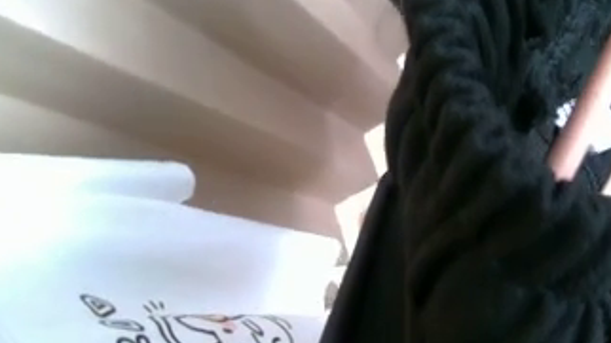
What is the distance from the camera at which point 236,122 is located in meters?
0.922

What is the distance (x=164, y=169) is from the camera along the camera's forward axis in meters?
0.744

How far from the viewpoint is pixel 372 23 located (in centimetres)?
125.0

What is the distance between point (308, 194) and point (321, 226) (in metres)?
0.082

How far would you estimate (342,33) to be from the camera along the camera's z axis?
3.526 feet

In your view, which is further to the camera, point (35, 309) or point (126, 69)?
point (126, 69)

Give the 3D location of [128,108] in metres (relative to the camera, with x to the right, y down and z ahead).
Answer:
(-0.210, -0.077, 0.814)

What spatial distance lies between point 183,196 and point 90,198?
132 mm

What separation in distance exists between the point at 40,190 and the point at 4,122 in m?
0.144

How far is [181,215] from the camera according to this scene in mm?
756

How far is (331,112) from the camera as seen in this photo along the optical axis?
123.1 centimetres

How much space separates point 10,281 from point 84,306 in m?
0.068

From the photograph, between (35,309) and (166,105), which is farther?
(166,105)

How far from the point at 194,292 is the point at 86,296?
0.154m

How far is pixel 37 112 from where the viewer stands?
75.7 cm

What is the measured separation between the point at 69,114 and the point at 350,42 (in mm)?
489

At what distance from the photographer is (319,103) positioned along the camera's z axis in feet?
3.889

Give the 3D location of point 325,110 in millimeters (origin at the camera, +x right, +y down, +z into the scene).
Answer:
(48, -118, 1208)

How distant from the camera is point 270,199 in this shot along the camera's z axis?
3.722 feet

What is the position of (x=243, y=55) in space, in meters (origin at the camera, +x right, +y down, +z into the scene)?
(-0.085, -0.178, 0.990)
